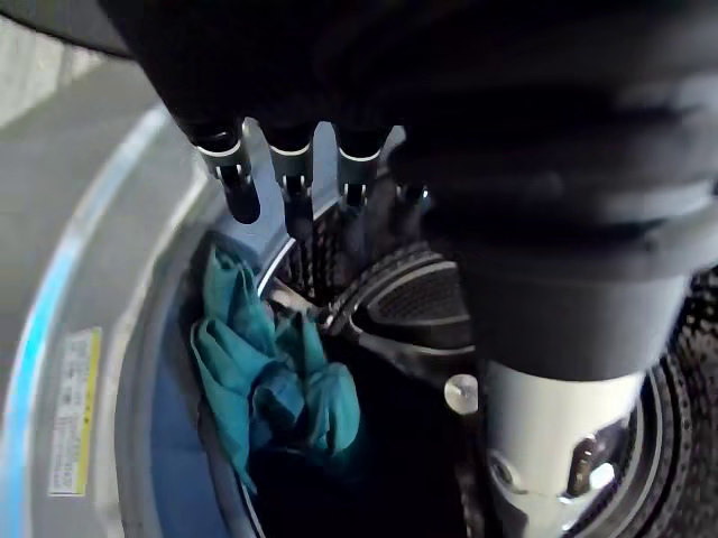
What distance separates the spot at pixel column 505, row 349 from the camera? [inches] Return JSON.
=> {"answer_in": 2.8}
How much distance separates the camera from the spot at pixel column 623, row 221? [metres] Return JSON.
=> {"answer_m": 0.052}
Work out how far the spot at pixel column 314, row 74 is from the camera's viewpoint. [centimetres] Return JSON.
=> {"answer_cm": 6.6}
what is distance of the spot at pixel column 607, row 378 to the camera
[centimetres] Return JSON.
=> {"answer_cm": 6.3}
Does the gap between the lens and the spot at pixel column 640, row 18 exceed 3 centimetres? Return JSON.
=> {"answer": true}
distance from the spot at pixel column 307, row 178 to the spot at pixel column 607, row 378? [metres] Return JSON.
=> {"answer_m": 0.128}
